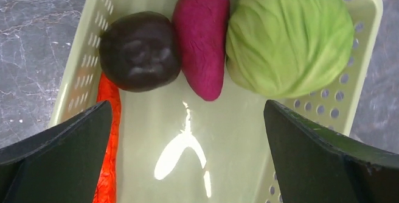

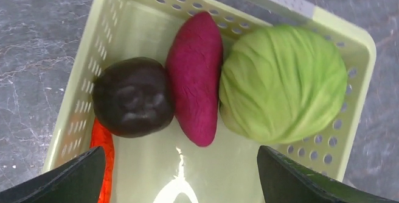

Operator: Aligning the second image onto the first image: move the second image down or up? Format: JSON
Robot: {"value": "up"}
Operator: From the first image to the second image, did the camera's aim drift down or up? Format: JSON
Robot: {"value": "up"}
